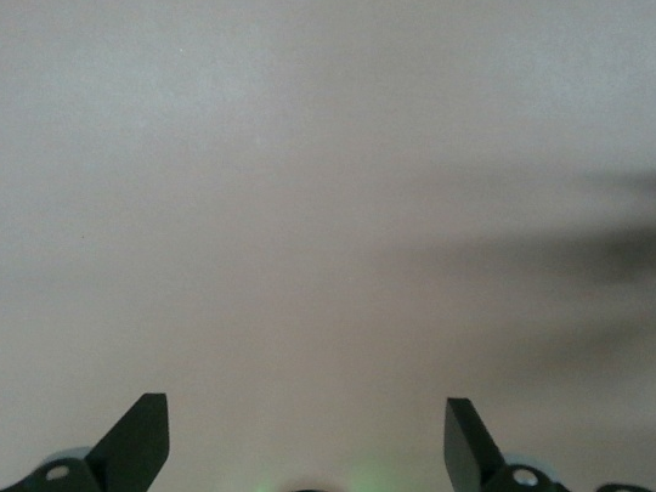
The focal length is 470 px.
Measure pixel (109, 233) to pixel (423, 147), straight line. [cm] Somewhere around 41.6 centimetres.
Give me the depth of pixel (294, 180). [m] Looks like 0.593 metres.
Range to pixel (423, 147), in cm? 58.0 centimetres.
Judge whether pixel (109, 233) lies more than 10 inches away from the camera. yes
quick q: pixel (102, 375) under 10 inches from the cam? no
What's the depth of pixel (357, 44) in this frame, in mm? Somewhere near 555 millimetres.
